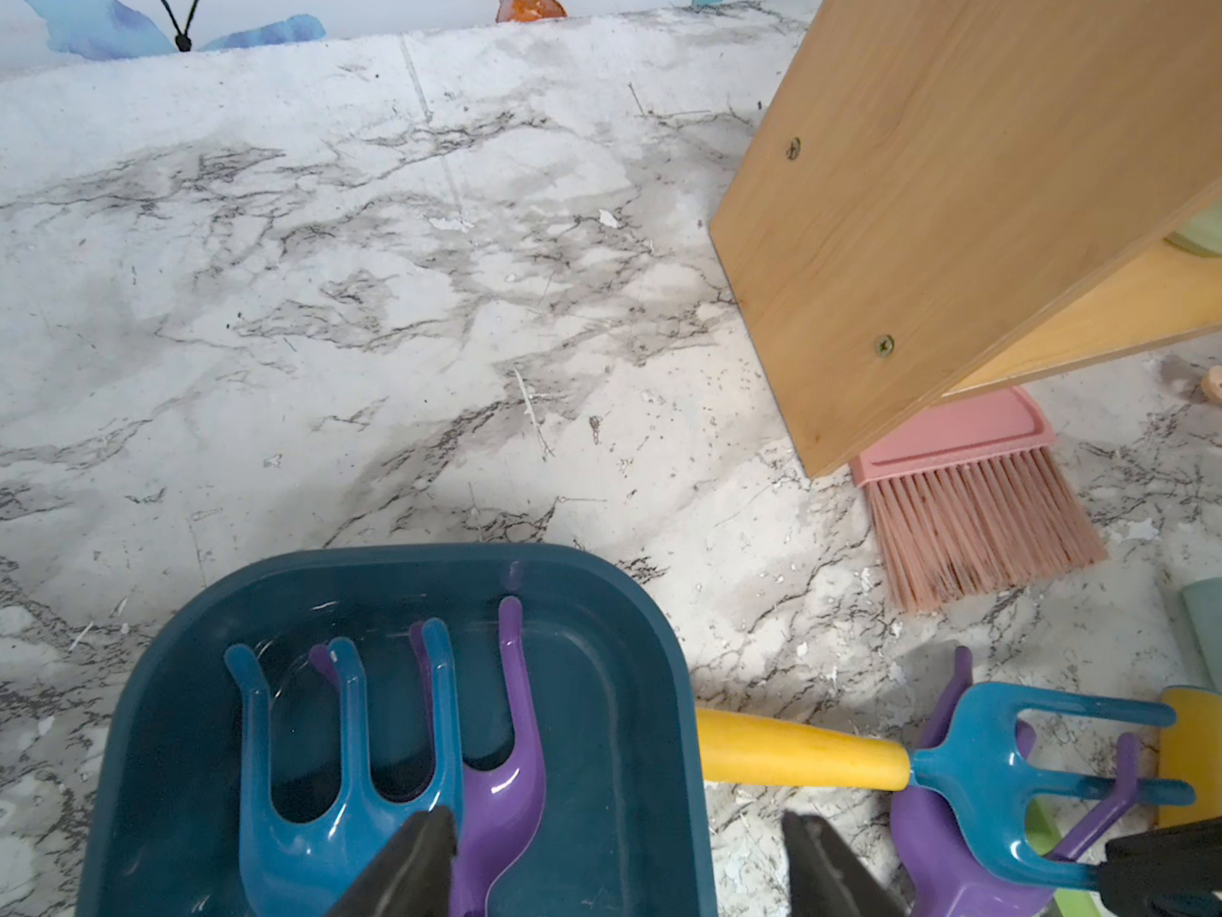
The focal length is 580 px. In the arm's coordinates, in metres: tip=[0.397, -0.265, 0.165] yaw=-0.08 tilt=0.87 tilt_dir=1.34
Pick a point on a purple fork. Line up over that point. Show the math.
Purple fork: pixel (504, 772)
Where the gripper would land: (553, 797)
Gap right in the picture ≈ -0.020 m
Gap up in the picture ≈ 0.008 m
Picture right, in the arm's axes = (cos(yaw), sin(yaw)) = (cos(-0.08), sin(-0.08)) = (0.997, -0.080)
Picture up, in the arm's axes = (-sin(yaw), cos(yaw)) = (0.080, 0.997)
Move = gap right · picture right + gap up · picture up = -0.020 · (0.997, -0.080) + 0.008 · (0.080, 0.997) = (-0.019, 0.010) m
Goal = tip + move = (0.397, -0.265) + (-0.019, 0.010) = (0.378, -0.255) m
Length of the move = √((-0.019)² + 0.010²) = 0.021 m
Already lined up (within 0.02 m)? 0.021 ≥ 0.02, so no
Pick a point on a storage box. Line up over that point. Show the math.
Storage box: pixel (619, 721)
Where the gripper would land: (553, 797)
Gap right in the picture ≈ 0.025 m
Gap up in the picture ≈ 0.025 m
Picture right, in the arm's axes = (cos(yaw), sin(yaw)) = (cos(-0.08), sin(-0.08)) = (0.997, -0.080)
Picture up, in the arm's axes = (-sin(yaw), cos(yaw)) = (0.080, 0.997)
Move = gap right · picture right + gap up · picture up = 0.025 · (0.997, -0.080) + 0.025 · (0.080, 0.997) = (0.027, 0.023) m
Goal = tip + move = (0.397, -0.265) + (0.027, 0.023) = (0.424, -0.242) m
Length of the move = √(0.027² + 0.023²) = 0.035 m
Already lined up (within 0.02 m)? 0.035 ≥ 0.02, so no
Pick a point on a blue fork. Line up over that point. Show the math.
Blue fork: pixel (314, 861)
Where the gripper would land: (553, 797)
Gap right in the picture ≈ -0.077 m
Gap up in the picture ≈ -0.015 m
Picture right, in the arm's axes = (cos(yaw), sin(yaw)) = (cos(-0.08), sin(-0.08)) = (0.997, -0.080)
Picture up, in the arm's axes = (-sin(yaw), cos(yaw)) = (0.080, 0.997)
Move = gap right · picture right + gap up · picture up = -0.077 · (0.997, -0.080) + (-0.015) · (0.080, 0.997) = (-0.078, -0.009) m
Goal = tip + move = (0.397, -0.265) + (-0.078, -0.009) = (0.319, -0.274) m
Length of the move = √((-0.078)² + (-0.009)²) = 0.079 m
Already lined up (within 0.02 m)? 0.079 ≥ 0.02, so no
